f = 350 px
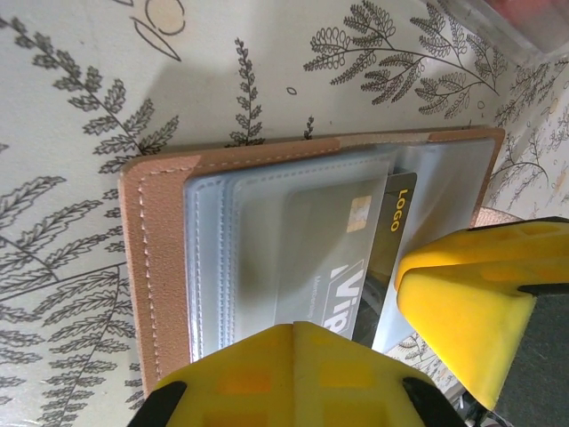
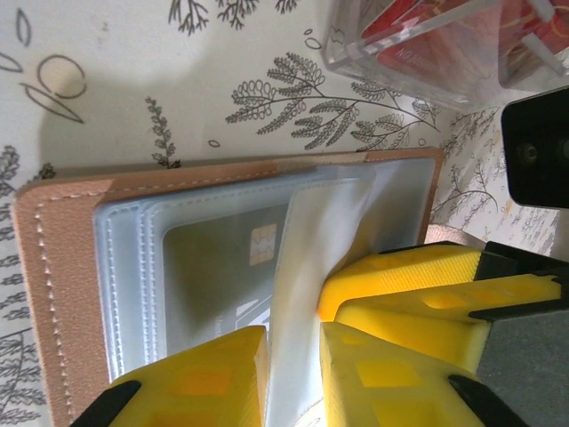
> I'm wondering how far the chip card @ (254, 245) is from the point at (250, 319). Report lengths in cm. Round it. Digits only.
3
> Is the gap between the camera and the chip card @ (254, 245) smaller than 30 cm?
Yes
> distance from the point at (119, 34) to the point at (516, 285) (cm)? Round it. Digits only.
12
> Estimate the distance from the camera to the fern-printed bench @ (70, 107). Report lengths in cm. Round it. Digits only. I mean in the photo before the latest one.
6
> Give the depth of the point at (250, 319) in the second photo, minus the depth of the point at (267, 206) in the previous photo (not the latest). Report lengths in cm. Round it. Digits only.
3
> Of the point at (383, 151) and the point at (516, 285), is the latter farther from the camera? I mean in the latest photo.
No
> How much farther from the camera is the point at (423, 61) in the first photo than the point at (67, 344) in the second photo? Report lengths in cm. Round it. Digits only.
3
